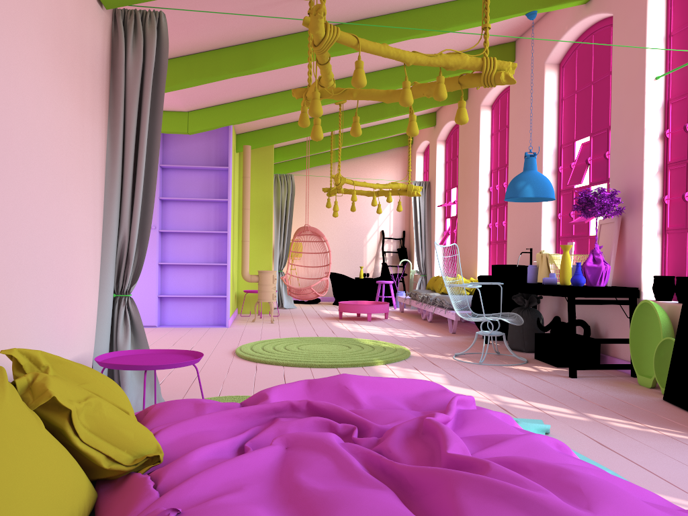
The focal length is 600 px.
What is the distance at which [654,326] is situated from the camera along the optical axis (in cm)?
512

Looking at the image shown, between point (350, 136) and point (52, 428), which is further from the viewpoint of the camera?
point (350, 136)

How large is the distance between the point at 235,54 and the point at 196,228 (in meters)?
3.52

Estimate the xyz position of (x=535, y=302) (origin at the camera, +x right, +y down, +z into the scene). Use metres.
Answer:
(2.19, 0.43, 6.81)

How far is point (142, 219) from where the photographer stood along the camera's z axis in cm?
423

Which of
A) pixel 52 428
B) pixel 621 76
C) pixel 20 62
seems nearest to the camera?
pixel 52 428

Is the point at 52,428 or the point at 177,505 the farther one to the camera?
the point at 52,428

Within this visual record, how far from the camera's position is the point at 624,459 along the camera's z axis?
10.3 ft

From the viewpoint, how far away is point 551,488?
172cm

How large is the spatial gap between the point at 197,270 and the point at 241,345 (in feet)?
8.31

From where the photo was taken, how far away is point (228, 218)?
8.69 meters

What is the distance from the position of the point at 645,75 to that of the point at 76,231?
4.97 metres

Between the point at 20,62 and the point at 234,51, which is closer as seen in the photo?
the point at 20,62

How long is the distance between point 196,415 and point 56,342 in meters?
1.20

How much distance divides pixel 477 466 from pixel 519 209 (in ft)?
22.6

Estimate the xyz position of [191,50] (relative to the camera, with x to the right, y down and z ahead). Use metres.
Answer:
(-1.48, -2.07, 5.76)

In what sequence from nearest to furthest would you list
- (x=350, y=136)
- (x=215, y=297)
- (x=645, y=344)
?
1. (x=645, y=344)
2. (x=215, y=297)
3. (x=350, y=136)

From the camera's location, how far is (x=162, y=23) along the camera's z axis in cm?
422

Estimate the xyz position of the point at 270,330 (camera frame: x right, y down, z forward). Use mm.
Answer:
(-1051, 933, 8510)

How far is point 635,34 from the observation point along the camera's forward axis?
18.3 feet

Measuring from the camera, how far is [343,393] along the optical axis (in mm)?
2658

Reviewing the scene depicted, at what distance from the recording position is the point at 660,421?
12.8ft

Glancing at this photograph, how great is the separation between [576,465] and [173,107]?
6902mm
